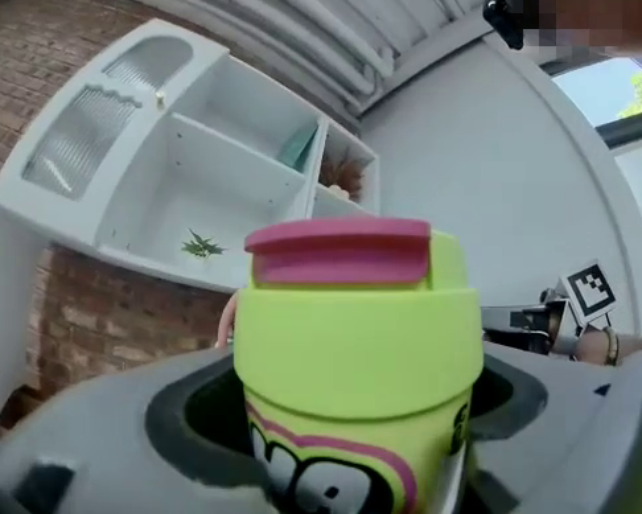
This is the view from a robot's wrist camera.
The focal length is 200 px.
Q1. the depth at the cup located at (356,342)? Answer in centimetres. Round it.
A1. 5 centimetres.

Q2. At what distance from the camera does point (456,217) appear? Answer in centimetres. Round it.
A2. 66 centimetres.

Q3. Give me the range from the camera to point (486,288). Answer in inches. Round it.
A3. 20 inches.

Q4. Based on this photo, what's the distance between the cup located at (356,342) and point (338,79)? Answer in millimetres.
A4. 1494 millimetres.

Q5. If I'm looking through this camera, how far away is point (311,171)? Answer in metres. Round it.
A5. 0.56 metres.

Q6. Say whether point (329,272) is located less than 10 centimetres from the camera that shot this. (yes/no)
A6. Yes.

